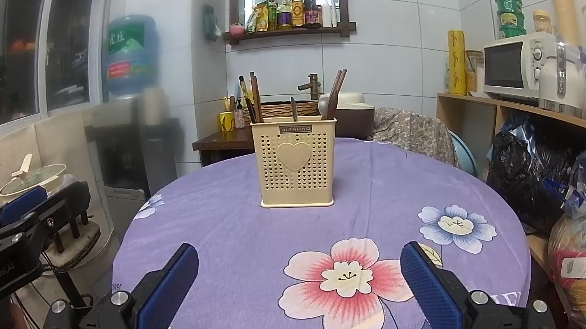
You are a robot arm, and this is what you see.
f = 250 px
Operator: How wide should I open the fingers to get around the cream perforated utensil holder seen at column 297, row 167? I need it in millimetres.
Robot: 130
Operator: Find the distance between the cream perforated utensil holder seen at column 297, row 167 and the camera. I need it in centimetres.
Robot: 43.1
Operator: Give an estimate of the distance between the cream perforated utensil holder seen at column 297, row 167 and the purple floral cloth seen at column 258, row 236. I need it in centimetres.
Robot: 13.6
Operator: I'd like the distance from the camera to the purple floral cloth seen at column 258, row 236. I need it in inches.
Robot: 14.4
